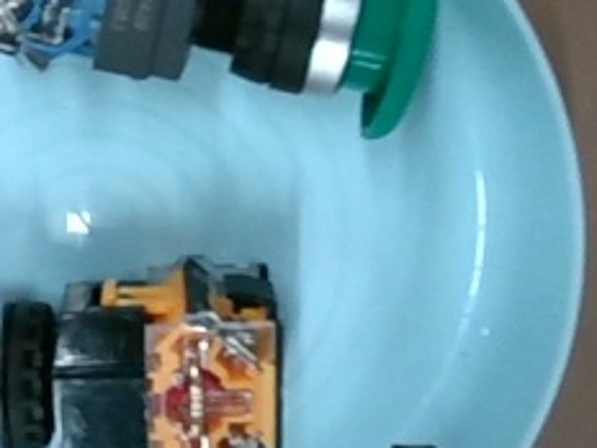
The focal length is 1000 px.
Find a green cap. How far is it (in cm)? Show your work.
Location: (397, 29)
Endpoints: (359, 20), (431, 38)
Apparent size = √((431 − 359)² + (38 − 20)²) = 74 px
Real size ≈ 1.2 cm
Distance = focal length × real size ÷ apparent size = 1000 × 1.2 ÷ 74 = 16.2 cm
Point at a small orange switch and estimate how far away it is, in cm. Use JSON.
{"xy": [104, 392], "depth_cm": 18.0}
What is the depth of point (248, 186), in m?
0.203
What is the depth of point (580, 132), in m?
0.198
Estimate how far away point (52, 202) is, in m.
0.206
